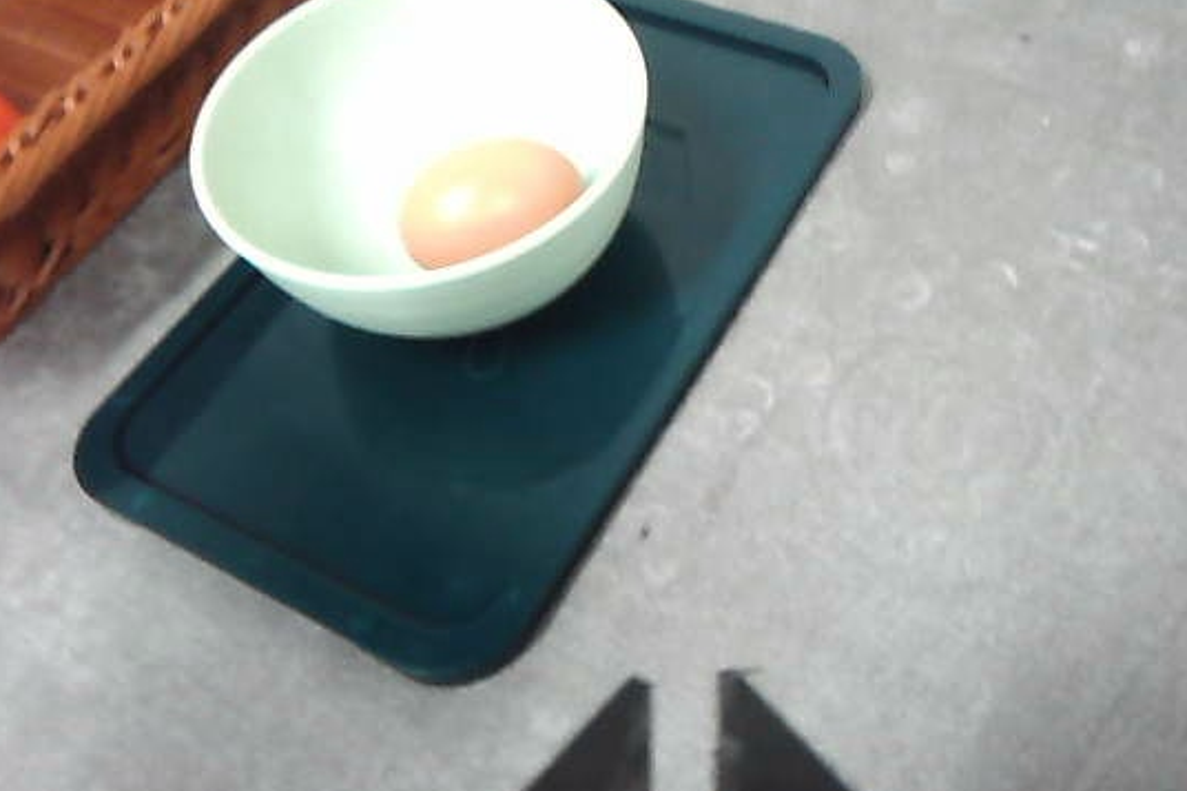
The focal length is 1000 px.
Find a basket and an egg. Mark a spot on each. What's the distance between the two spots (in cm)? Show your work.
Basket: at (109, 58), depth ≈ 31.4 cm
Egg: at (492, 191), depth ≈ 29.9 cm
Gap across the image ≈ 13.0 cm
Depth gap = 31.4 - 29.9 = 1.5 cm
Total distance = sqrt(gap across the image^2 + depth gap^2) = sqrt(13.0^2 + 1.5^2) = 13.1 cm
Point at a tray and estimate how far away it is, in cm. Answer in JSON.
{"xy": [408, 490], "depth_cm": 29.9}
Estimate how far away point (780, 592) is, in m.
0.277
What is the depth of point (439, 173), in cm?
31.2
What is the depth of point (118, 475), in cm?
30.7
